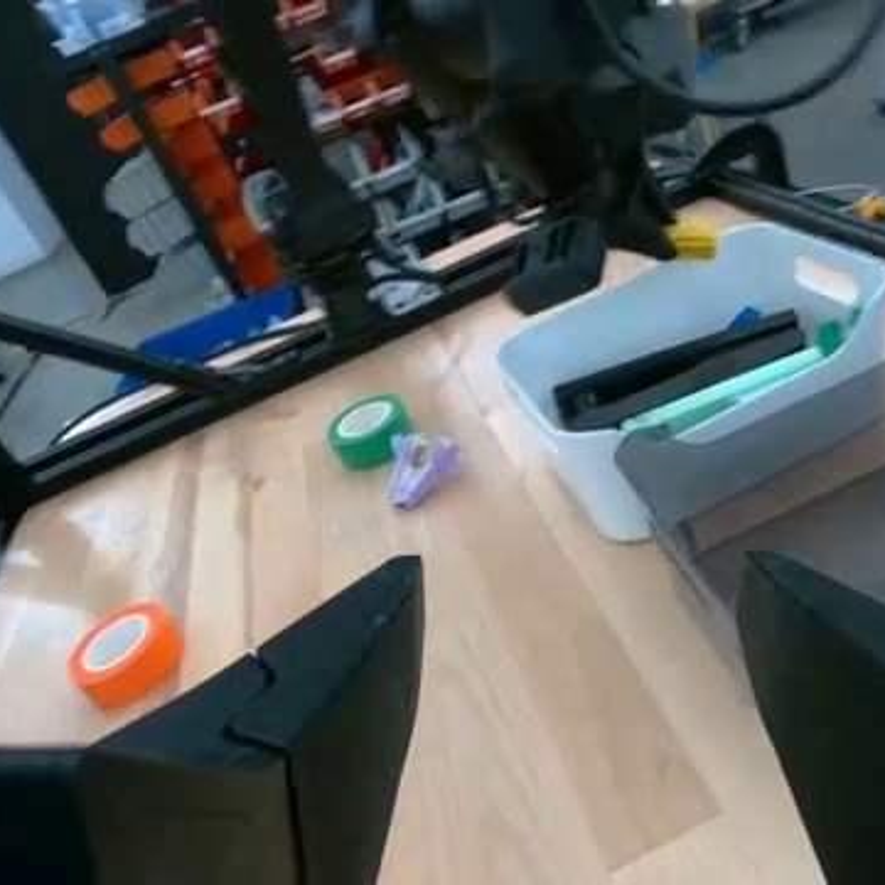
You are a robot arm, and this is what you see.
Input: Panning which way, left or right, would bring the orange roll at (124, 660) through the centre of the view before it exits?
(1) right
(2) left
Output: (2) left
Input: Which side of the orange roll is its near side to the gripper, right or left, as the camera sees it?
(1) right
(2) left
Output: (1) right
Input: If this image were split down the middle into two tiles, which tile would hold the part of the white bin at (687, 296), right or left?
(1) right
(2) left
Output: (1) right
